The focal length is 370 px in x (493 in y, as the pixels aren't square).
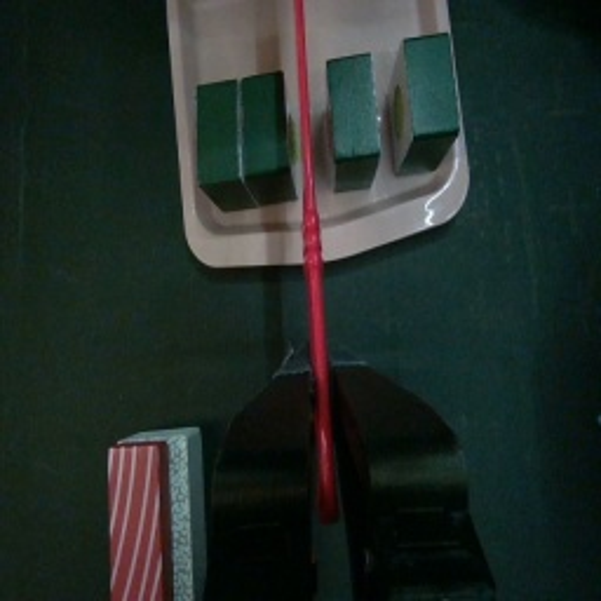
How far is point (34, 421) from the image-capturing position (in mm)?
200

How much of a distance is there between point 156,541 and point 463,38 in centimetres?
25.8

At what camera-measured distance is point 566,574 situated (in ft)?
0.57

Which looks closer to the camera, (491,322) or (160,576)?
(160,576)

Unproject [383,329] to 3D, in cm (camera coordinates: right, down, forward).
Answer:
(4.3, 1.2, 19.6)

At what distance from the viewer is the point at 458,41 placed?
8.54 inches

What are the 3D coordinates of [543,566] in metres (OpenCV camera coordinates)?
(0.116, 0.097, 0.176)

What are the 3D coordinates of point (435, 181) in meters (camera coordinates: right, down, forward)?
(0.072, -0.047, 0.198)

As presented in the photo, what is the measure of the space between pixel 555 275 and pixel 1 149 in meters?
0.33

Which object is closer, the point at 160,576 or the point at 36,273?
the point at 160,576

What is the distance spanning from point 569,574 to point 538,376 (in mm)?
70

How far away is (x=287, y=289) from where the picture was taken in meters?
0.20

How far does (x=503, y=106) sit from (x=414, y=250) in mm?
84

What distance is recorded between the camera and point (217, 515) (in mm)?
71

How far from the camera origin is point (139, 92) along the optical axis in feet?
0.73

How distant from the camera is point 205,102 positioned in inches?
6.97

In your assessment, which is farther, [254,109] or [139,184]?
[139,184]

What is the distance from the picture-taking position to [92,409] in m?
0.20

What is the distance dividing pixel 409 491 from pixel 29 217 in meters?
0.24

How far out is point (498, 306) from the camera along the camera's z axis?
0.638 feet

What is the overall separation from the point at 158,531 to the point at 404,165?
176 millimetres
